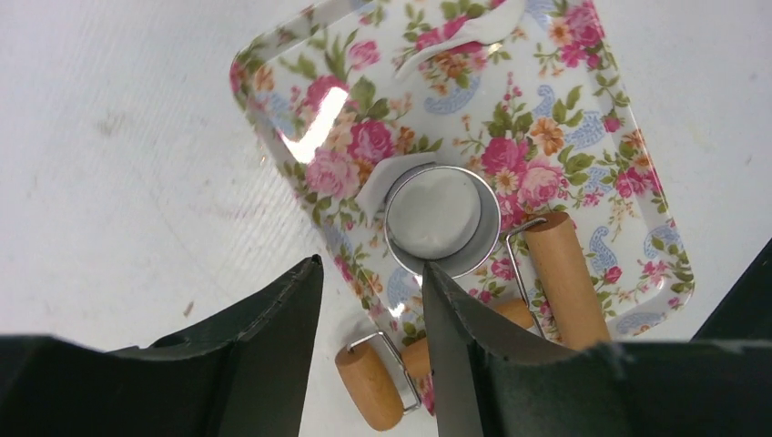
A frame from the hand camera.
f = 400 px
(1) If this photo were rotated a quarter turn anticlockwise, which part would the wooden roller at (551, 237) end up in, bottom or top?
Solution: top
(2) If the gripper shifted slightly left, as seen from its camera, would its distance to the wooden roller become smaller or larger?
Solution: larger
